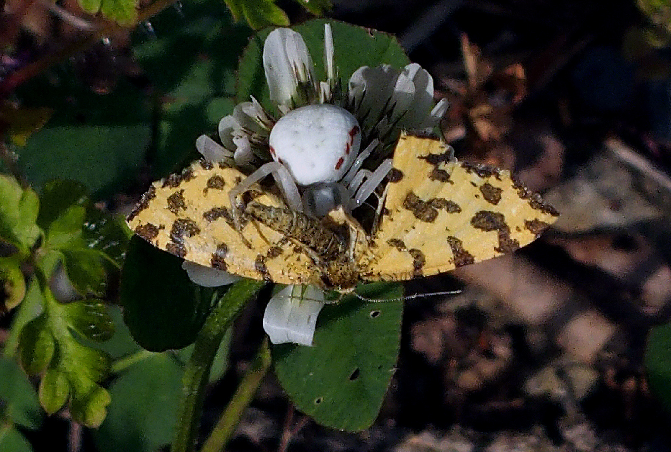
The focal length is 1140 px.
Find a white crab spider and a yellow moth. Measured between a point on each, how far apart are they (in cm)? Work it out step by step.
White crab spider: pixel (319, 161), depth: about 6.6 cm
Yellow moth: pixel (339, 245), depth: about 6.6 cm
Difference in the image plane: about 0.5 cm
Depth difference = 6.6 - 6.6 = 0.0 cm
Distance = sqrt(difference in the image plane^2 + depth difference^2) = sqrt(0.5^2 + 0.0^2) = 0.5 cm
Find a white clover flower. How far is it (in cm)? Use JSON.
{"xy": [317, 150], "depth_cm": 6.6}
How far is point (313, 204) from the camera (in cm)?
6.8
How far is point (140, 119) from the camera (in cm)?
9.0
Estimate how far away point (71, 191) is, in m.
0.08
